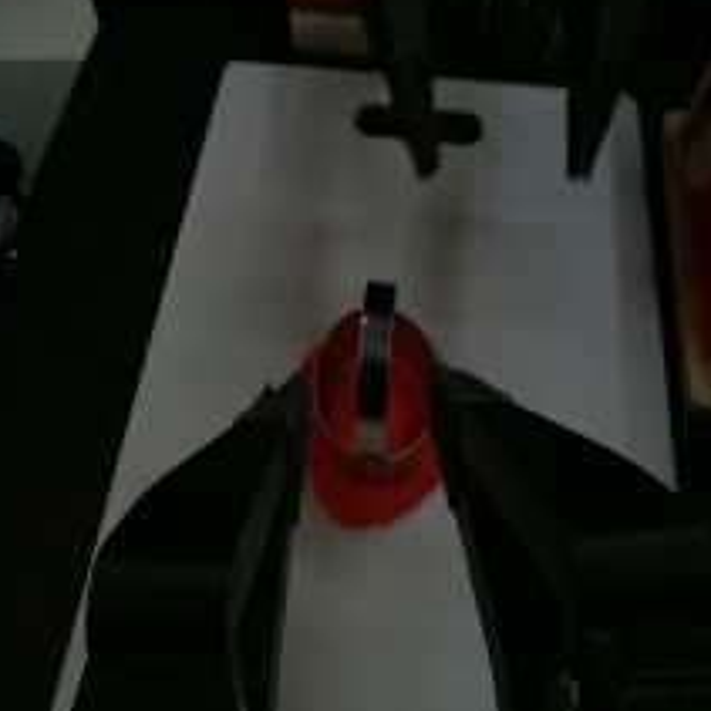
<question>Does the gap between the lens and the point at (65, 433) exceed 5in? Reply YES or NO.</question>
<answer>YES</answer>
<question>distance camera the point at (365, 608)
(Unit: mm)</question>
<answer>roughly 243mm</answer>
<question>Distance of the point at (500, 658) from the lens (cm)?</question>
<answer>roughly 10.4cm</answer>
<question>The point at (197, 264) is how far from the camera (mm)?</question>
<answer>roughly 315mm</answer>
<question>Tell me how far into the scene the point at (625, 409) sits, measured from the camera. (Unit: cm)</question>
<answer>roughly 27.2cm</answer>
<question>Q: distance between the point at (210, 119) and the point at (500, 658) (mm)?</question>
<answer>roughly 331mm</answer>
